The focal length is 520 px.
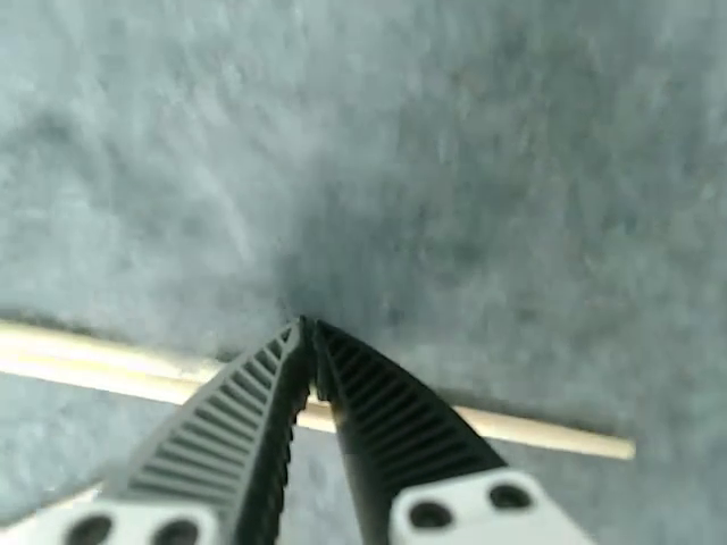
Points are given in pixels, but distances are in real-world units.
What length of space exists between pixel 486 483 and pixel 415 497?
0.036 feet

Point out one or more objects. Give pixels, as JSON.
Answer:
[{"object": "chopstick", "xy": [545, 434]}]

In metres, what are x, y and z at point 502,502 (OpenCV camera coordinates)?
(0.022, 0.035, 0.077)

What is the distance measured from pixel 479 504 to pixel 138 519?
48 millimetres

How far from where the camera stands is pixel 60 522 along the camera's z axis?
0.072 m

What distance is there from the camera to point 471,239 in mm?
135

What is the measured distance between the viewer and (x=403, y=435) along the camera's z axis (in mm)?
92

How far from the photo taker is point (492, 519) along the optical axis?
7.1 centimetres

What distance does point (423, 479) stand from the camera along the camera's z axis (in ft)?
0.274

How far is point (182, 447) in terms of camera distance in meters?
0.088

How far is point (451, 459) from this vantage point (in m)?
0.086

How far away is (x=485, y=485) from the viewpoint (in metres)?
0.076

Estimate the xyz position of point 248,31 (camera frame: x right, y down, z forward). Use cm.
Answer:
(-2.3, -5.2, 11.3)
